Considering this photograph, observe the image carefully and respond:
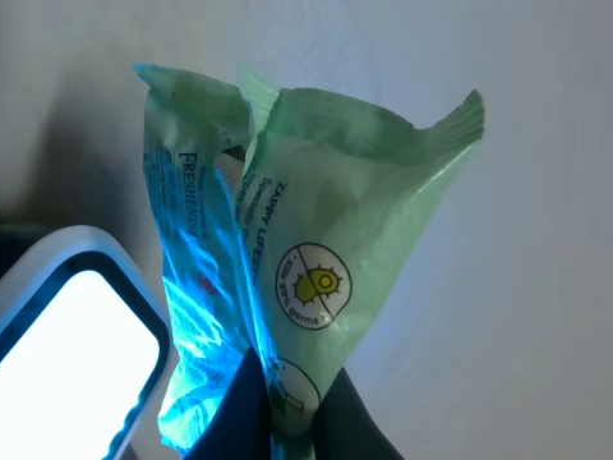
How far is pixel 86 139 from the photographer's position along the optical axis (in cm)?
18.0

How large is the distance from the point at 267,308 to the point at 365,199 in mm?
25

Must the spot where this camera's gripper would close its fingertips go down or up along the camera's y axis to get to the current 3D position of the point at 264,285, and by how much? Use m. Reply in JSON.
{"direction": "up", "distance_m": 0.025}

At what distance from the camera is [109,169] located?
186 mm

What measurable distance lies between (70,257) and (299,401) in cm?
8.9

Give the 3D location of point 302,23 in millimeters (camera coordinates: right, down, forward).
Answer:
(-2, -79, 157)

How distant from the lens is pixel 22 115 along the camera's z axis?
174 mm

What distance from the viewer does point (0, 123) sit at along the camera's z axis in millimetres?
175

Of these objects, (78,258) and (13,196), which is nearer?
(78,258)

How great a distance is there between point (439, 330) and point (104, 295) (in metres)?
0.174

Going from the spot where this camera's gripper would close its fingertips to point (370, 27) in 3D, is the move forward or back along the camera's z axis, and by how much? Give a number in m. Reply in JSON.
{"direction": "forward", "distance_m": 0.064}

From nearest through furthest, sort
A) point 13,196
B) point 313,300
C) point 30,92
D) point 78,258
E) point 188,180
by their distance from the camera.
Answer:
point 313,300
point 188,180
point 78,258
point 30,92
point 13,196

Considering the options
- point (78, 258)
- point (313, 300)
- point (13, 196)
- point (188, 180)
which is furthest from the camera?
point (13, 196)

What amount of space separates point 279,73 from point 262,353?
0.126m

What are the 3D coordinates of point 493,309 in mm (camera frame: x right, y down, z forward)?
(99, 43, 226)

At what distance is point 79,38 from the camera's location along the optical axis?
15.9cm

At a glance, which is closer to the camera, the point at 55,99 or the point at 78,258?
the point at 78,258

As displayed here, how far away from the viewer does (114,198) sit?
0.193 meters

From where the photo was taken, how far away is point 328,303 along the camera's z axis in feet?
0.230

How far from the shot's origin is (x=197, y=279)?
0.347 ft

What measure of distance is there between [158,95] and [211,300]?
0.174ft

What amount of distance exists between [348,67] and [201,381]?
5.03 inches

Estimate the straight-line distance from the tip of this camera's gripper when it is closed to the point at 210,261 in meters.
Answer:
0.033

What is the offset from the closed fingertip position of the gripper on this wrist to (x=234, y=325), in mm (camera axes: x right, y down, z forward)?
(-12, -11, 6)

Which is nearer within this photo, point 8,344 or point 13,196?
point 8,344

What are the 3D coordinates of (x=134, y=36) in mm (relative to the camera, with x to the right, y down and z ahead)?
(-68, -76, 159)

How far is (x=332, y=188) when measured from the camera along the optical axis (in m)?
0.072
